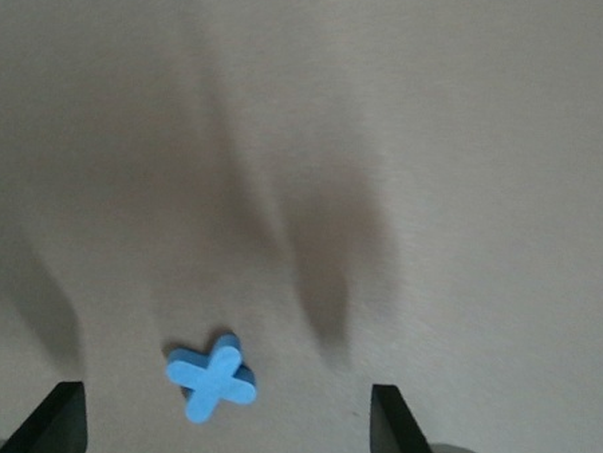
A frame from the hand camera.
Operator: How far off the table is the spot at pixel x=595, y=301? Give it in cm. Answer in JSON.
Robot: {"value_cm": 0.0}
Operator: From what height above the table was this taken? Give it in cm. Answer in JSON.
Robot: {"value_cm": 15.0}
